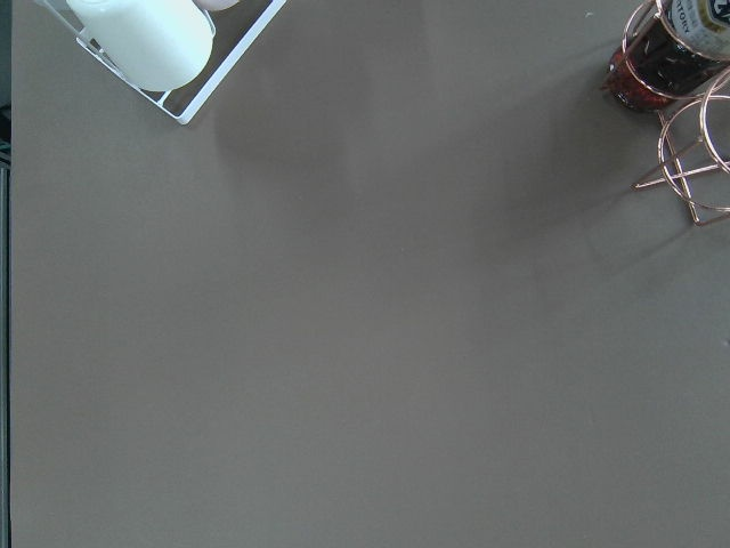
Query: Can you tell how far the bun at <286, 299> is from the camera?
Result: No bun visible
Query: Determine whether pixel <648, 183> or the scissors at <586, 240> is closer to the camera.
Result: No scissors in view
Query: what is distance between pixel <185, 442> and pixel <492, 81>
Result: Around 40.0 centimeters
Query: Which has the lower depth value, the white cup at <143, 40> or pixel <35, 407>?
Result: The white cup at <143, 40>
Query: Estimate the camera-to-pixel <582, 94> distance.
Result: Around 44.8 centimeters
